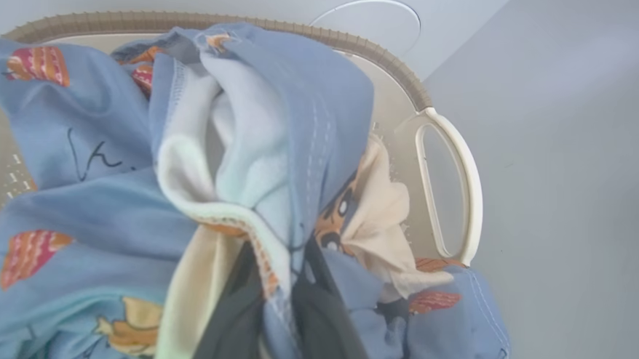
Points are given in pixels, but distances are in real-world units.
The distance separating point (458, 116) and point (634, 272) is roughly 31.4 cm.
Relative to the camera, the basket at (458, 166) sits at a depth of 23.8 cm.
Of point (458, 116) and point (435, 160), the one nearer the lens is point (435, 160).
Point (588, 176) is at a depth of 50.7 cm.
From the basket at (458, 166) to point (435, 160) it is 2.9 cm.
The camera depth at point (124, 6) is 25.2 cm.
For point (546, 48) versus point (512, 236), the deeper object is point (546, 48).
